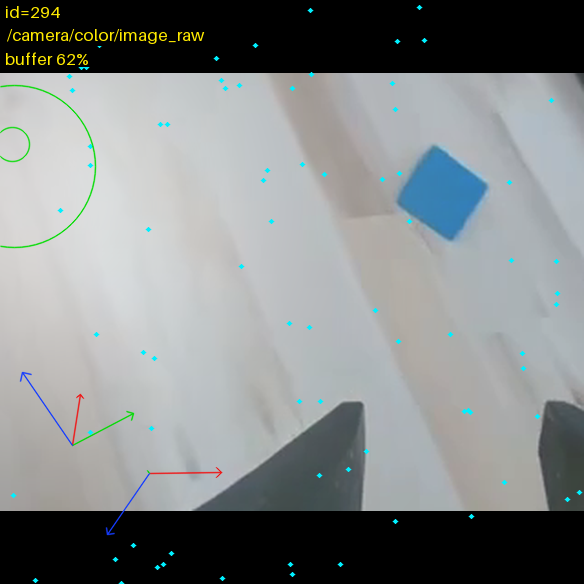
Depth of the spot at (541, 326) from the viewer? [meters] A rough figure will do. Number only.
0.25

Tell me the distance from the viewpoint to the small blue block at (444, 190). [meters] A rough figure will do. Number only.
0.26

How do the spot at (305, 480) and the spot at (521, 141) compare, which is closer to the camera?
spot at (305, 480)

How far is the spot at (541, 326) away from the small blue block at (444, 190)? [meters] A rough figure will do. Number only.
0.07

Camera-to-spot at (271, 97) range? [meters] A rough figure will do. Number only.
0.26

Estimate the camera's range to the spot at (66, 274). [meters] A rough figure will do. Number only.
0.19

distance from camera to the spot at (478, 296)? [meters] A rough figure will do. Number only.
0.25

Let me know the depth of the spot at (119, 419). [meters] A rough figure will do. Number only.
0.17

